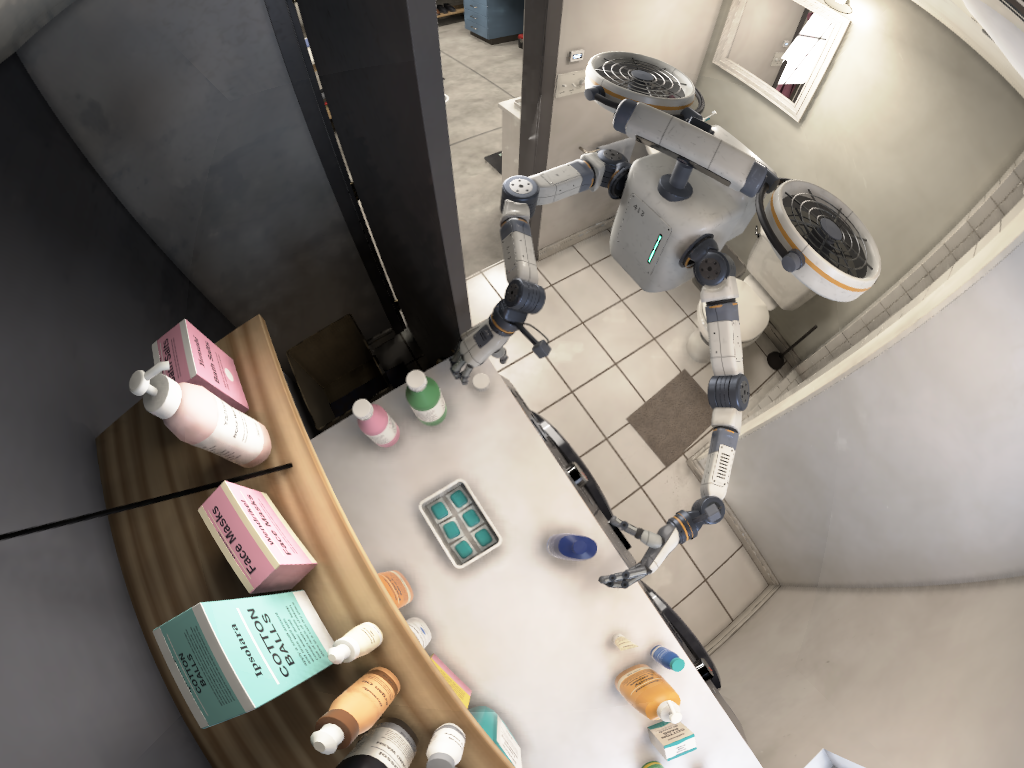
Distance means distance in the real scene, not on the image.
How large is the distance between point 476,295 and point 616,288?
85.0cm

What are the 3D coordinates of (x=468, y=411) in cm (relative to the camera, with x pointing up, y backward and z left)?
(-6.4, -97.2, 10.2)

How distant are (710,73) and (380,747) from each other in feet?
8.861

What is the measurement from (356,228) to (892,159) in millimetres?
2319

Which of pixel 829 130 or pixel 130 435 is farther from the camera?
pixel 829 130

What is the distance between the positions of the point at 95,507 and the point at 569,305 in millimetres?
2325

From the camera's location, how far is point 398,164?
0.675 metres

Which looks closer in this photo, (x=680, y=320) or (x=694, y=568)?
(x=694, y=568)

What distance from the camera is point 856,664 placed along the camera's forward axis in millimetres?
810

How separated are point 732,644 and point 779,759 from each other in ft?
2.977

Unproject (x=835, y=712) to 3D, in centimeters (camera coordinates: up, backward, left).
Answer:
(-98.4, -69.9, -96.9)

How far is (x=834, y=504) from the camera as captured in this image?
1175 millimetres

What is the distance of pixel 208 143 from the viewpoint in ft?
2.783

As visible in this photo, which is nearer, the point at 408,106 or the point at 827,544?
the point at 408,106

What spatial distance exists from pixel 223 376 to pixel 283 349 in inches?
61.76

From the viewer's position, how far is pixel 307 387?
1822 mm

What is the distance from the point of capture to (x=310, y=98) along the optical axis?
942 millimetres

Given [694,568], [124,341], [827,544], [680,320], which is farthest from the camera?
[680,320]

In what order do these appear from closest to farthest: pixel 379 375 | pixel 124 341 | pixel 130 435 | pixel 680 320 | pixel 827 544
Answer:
pixel 130 435, pixel 124 341, pixel 827 544, pixel 379 375, pixel 680 320

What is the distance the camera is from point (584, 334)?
2.329 meters

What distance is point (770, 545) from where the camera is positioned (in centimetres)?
166.9

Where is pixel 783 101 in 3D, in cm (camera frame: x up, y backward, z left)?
(135.3, -138.1, -130.1)

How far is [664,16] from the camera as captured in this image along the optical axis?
1259 mm
